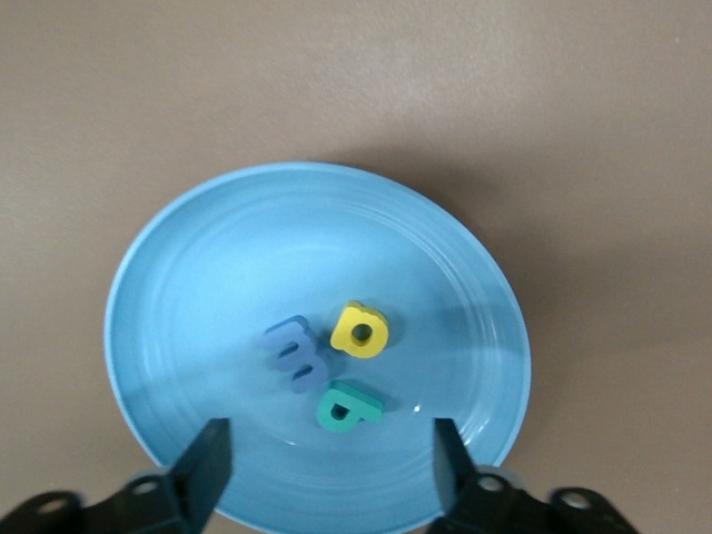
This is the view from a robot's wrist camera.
* **the surface at (423,108) distance from lens:** 7 inches
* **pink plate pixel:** Can't see any pink plate
* **depth of the surface at (425,497):** 9 inches
* **lens-to-blue plate seen at (223,256) distance:** 8 inches
